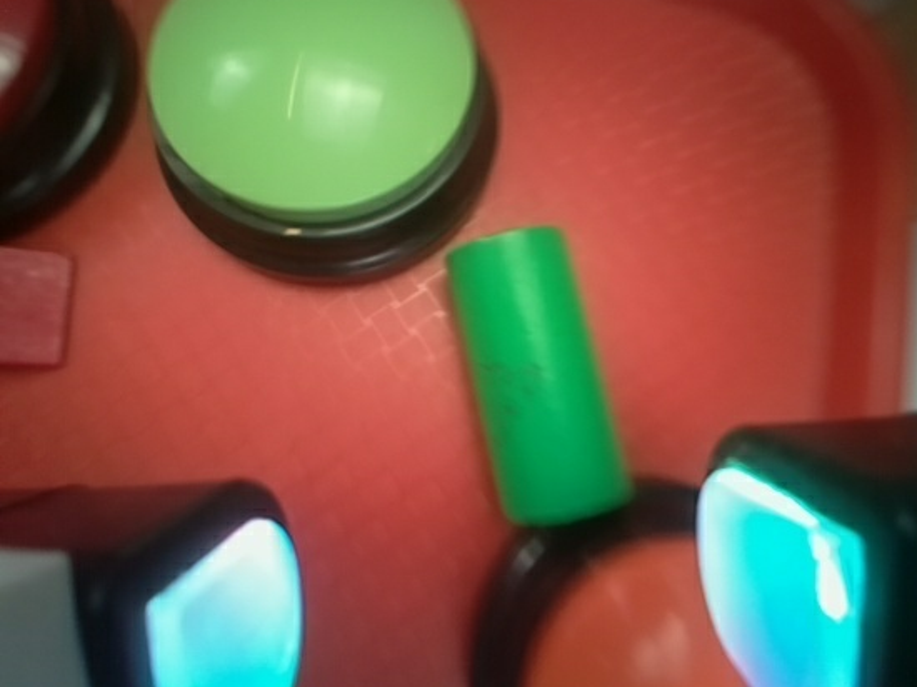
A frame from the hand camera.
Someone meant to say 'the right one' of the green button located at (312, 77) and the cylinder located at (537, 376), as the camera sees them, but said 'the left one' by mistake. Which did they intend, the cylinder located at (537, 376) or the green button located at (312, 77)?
the cylinder
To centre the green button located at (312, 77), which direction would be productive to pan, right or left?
left
